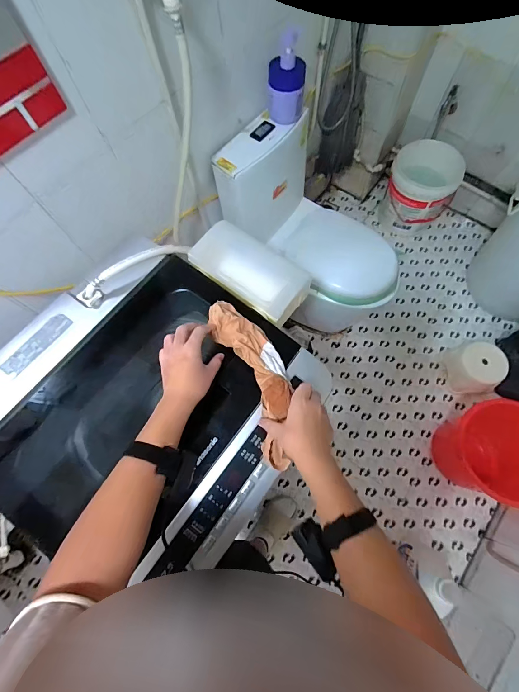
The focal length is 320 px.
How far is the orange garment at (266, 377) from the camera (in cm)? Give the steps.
Edge pixels: (218, 300), (288, 466)
Real span ≈ 32.6 cm
Span in the image = √((288 - 218)² + (466 - 300)²) = 180 px
Distance from the camera = focal length · real span / span in the image = 320 · 32.6 / 180 = 58.0 cm
